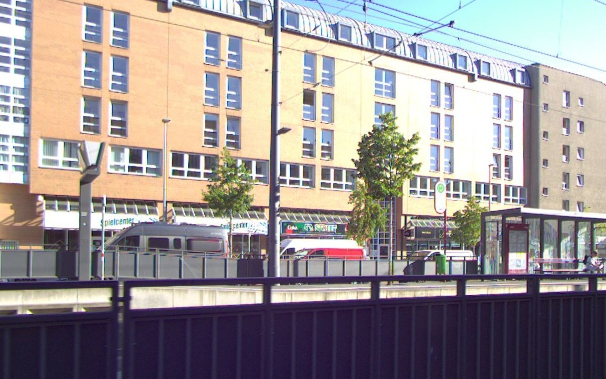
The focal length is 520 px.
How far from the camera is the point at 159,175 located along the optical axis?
1357 inches

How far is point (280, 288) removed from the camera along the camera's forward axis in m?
12.8

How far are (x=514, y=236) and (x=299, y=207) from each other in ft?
87.7

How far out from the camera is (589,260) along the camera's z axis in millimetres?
23088

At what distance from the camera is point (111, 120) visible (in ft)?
116

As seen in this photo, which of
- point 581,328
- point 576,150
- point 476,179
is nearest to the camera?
point 581,328

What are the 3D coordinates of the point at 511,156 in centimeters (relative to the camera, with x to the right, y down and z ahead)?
(2026, -303, 5092)

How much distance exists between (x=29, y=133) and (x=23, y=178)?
2.57m

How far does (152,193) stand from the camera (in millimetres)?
34160

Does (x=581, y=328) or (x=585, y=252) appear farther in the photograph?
(x=585, y=252)

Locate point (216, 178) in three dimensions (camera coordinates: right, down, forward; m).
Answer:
(-5.99, -0.69, 36.40)

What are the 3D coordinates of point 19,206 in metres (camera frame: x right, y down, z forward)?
(-16.96, 0.99, 30.98)

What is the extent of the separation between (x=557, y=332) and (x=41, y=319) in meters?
8.97

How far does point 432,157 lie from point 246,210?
67.0 ft

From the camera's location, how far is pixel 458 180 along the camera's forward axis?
47709 millimetres

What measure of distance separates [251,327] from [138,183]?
27.0 m

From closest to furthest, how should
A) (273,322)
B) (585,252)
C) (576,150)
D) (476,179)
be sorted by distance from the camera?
(273,322) → (585,252) → (476,179) → (576,150)

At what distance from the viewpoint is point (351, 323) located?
31.5ft

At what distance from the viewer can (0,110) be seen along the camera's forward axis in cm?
3074

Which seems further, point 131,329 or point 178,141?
point 178,141

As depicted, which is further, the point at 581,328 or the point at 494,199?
the point at 494,199

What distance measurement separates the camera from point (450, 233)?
129 feet

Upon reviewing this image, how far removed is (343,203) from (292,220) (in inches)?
202
